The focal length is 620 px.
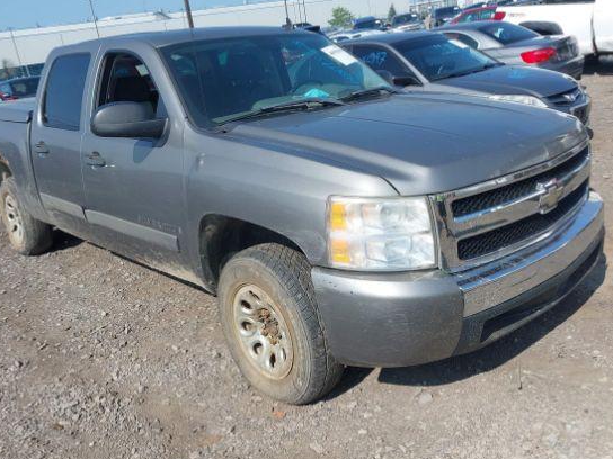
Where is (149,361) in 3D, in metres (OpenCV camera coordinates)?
(-0.95, 0.80, 3.79)

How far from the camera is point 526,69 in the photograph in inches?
306

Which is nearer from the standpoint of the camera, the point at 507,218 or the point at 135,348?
the point at 507,218

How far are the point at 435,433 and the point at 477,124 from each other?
4.83ft

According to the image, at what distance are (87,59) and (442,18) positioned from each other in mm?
42239

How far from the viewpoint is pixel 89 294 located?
16.1 ft

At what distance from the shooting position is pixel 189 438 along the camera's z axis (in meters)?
3.04

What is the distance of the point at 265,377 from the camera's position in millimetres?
3201

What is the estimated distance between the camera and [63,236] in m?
6.25

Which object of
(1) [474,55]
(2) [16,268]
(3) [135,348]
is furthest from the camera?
(1) [474,55]

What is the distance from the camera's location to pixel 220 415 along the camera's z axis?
319 centimetres

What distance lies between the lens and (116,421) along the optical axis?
324 centimetres

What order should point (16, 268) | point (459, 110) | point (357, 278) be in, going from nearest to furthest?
point (357, 278) < point (459, 110) < point (16, 268)

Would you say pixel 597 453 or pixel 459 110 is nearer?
pixel 597 453

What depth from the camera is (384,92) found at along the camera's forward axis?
4.04m

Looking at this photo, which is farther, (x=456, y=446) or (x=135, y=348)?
(x=135, y=348)

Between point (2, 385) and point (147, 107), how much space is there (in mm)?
1873

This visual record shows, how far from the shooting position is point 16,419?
336 centimetres

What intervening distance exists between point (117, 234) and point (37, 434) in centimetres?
133

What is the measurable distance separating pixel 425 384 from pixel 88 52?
3.14 metres

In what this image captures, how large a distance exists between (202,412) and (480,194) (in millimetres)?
1780

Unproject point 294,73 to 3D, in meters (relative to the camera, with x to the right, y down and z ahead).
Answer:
(-0.07, -0.98, 3.91)

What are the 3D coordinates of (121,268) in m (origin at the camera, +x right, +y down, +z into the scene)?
(-1.59, 0.33, 5.35)
